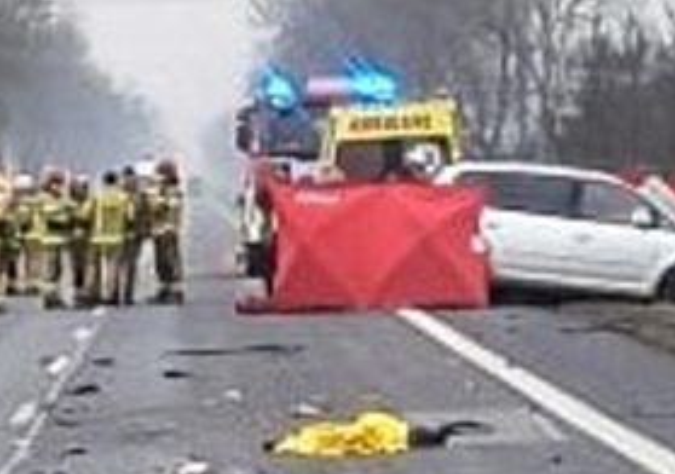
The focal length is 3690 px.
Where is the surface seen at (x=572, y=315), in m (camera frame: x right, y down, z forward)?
(2.55, 0.85, 40.38)

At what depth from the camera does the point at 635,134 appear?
3155 inches

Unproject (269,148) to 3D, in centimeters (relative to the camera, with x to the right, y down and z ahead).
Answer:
(-109, -142, 5930)

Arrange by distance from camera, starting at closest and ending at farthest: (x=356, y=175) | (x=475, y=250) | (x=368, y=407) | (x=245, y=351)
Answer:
(x=368, y=407)
(x=245, y=351)
(x=475, y=250)
(x=356, y=175)

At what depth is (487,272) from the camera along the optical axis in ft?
142

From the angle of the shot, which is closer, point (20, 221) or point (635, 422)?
point (635, 422)

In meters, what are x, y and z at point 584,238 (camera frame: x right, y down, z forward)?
(2.85, 0.01, 42.81)

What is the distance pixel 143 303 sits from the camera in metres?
48.7

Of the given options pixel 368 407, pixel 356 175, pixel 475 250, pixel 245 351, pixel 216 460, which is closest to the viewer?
pixel 216 460

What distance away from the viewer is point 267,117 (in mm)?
60155

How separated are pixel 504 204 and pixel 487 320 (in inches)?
157

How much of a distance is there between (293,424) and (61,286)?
26.5m

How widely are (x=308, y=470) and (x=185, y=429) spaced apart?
354 cm

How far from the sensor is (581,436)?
75.3ft

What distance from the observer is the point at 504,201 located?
1692 inches

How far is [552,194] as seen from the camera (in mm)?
42715

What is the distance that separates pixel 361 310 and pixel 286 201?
168 cm

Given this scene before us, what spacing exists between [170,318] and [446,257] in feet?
10.8

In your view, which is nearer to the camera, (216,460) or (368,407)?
(216,460)

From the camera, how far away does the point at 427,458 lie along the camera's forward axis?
21437 millimetres

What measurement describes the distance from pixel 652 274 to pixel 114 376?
13.0 m

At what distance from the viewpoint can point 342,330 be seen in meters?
37.9

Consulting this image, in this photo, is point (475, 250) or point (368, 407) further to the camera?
point (475, 250)
